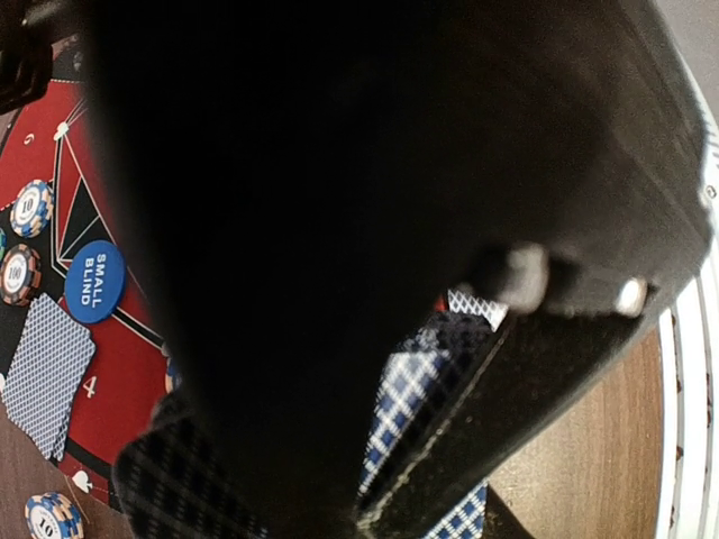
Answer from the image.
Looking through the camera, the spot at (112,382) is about 17 cm away.
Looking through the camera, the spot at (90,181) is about 20 cm away.
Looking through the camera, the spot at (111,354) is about 17 cm away.
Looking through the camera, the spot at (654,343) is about 17 cm away.
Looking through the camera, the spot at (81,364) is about 17 cm away.
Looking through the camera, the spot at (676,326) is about 17 cm away.
